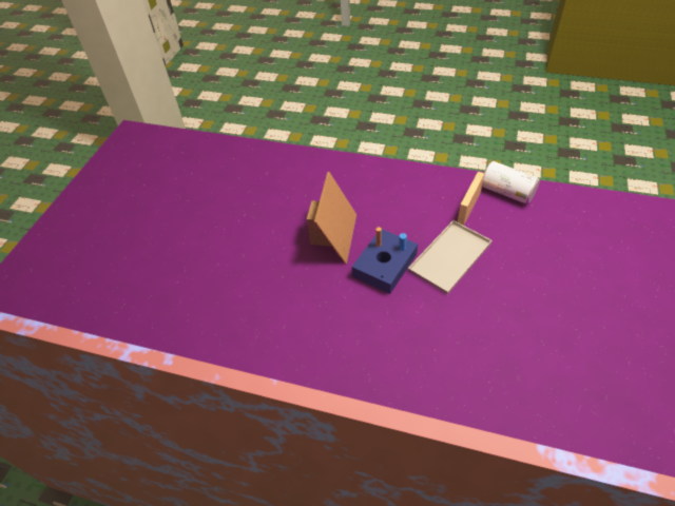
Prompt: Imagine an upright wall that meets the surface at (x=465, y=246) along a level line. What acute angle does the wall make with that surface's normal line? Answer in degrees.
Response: 0°.

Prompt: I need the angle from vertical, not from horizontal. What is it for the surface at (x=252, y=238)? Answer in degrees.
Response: 90°.

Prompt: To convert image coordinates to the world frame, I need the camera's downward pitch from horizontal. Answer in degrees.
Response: 50°.

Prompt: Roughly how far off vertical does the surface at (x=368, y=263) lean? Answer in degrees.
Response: 90°.

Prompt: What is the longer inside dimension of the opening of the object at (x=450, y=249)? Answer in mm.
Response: 177 mm.

